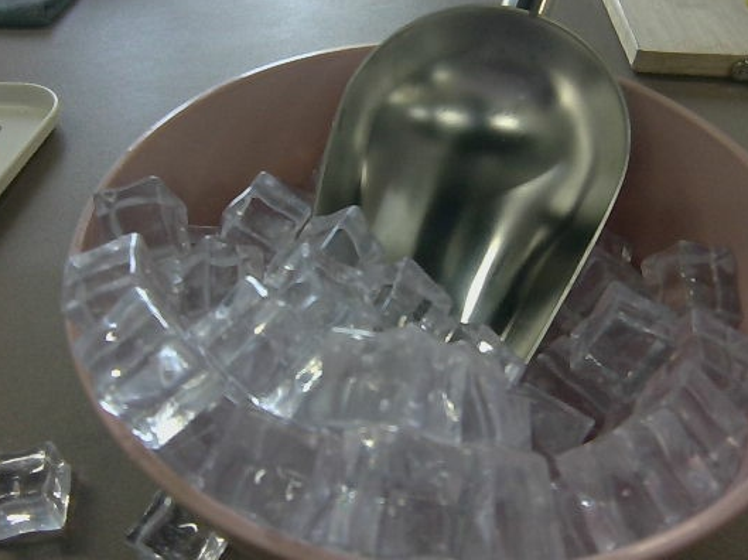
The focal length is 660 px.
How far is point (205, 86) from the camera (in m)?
0.422
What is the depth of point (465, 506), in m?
0.132
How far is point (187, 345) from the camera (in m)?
0.152
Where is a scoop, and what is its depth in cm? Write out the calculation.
Pixel: (477, 146)
Edges: (396, 33), (627, 161)
Apparent size = sqrt((627 - 396)**2 + (161 - 33)**2) = 264 px
Real size ~ 9.1 cm
Distance from the camera = focal length * real size / apparent size = 660 * 9.1 / 264 = 22.8 cm
